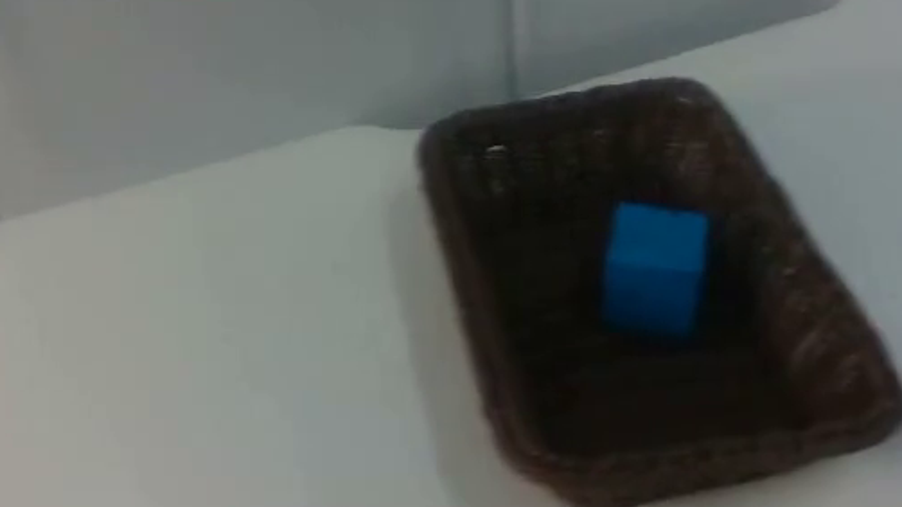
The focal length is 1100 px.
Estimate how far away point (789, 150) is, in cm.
74.0
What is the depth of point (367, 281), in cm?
69.9
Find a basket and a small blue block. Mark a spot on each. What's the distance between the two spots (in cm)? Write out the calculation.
Basket: pixel (620, 419), depth ≈ 58.6 cm
Small blue block: pixel (656, 256), depth ≈ 58.6 cm
Difference in the image plane ≈ 8.9 cm
Depth difference = 58.6 − 58.6 = 0.0 cm
Straight-line distance = √(difference in the image plane² + depth difference²) = √(8.9² + 0.0²) = 8.9 cm
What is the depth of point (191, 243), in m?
0.743
